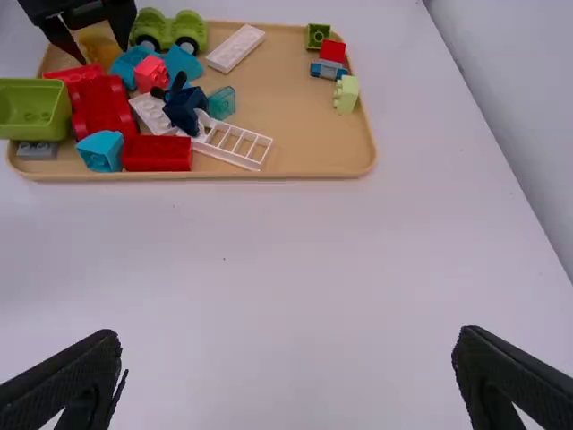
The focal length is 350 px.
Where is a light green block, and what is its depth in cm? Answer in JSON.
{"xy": [346, 90], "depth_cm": 41.2}
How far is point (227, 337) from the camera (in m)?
0.288
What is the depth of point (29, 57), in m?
0.425
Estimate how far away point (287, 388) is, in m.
0.274
